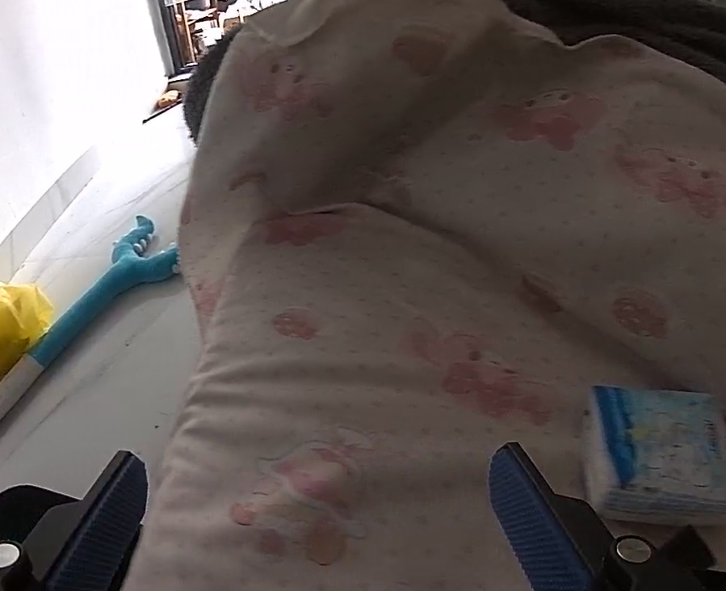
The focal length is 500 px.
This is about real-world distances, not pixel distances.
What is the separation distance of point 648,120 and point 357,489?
23.6 cm

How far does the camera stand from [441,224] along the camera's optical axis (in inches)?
11.16

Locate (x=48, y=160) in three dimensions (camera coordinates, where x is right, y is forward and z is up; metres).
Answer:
(-0.916, 1.211, 0.411)

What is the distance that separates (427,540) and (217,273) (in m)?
0.274

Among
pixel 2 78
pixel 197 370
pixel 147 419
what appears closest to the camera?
pixel 197 370

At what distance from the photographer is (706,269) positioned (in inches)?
7.36

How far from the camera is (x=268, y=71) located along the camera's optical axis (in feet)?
0.906

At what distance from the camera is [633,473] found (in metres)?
0.154

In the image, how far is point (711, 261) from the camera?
0.609 feet

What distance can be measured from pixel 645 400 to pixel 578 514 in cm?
12.2

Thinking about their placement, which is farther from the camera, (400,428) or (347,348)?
(347,348)

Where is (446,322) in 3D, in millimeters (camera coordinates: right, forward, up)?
(42, 247, -14)

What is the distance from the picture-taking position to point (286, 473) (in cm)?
18.1

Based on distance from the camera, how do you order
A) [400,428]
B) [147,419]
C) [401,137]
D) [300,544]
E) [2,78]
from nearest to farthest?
[300,544], [400,428], [401,137], [147,419], [2,78]

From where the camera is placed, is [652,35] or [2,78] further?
[2,78]

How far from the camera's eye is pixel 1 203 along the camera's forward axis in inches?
40.03

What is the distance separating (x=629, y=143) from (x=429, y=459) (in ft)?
0.614

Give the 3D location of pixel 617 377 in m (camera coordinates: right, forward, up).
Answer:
(0.124, 0.216, -0.038)

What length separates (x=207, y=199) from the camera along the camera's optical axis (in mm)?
313

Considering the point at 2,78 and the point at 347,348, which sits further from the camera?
the point at 2,78

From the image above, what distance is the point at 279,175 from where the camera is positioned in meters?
0.305

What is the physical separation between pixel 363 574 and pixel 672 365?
168 mm

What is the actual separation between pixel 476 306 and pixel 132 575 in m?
0.207
